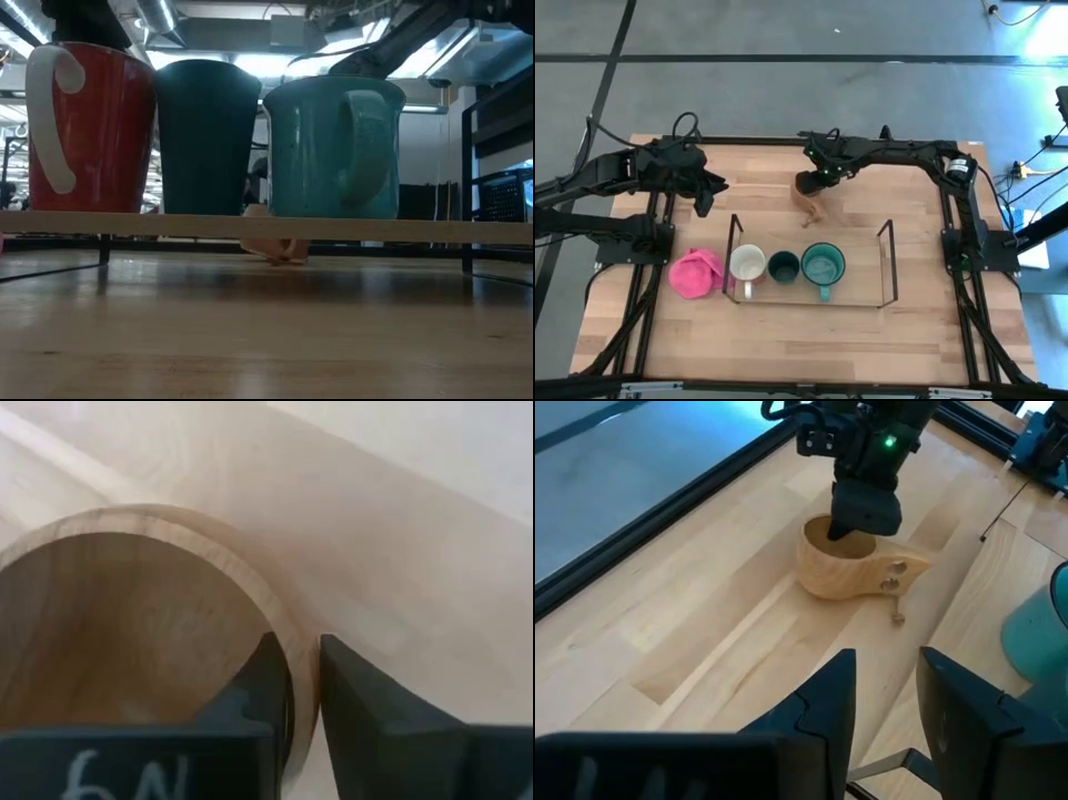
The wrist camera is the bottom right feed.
Quick sanity check: is the handle at (898, 573) closer than 58 centimeters to the end effector tips? True or false?
Answer: True
